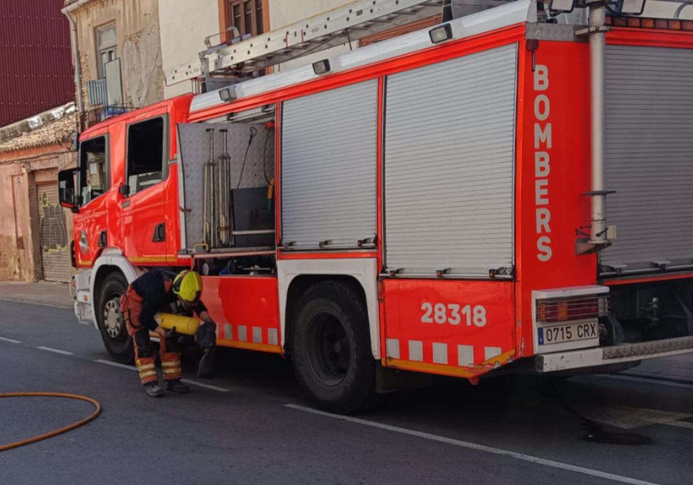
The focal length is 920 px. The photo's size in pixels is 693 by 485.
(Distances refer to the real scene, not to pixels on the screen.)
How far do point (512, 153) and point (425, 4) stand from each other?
6.81 ft

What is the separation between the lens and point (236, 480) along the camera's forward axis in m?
5.72

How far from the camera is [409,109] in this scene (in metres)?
6.81

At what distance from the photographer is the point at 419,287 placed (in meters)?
6.66

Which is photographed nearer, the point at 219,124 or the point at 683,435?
the point at 683,435

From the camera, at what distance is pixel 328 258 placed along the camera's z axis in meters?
7.54

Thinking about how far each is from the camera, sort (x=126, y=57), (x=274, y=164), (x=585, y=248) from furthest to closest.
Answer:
1. (x=126, y=57)
2. (x=274, y=164)
3. (x=585, y=248)

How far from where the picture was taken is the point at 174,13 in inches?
805

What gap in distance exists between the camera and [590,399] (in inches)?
307

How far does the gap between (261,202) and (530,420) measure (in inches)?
133

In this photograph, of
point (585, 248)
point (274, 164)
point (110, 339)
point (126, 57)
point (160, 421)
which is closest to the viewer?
point (585, 248)

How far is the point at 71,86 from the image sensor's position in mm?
32719

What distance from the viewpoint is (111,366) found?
408 inches

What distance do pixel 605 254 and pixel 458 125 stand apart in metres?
1.33

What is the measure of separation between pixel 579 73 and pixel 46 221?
76.8 feet

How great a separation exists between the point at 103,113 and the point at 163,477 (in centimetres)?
1959

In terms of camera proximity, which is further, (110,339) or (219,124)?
(110,339)

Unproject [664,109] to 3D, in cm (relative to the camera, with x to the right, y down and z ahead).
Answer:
(228, -95, 660)

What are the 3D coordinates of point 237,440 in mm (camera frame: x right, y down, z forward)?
(-796, 1446, 6746)

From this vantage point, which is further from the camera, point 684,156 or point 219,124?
point 219,124

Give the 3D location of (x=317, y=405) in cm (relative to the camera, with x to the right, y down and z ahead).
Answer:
(-24, 136, 771)

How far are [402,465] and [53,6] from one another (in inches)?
1181

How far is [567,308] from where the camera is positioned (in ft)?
19.7
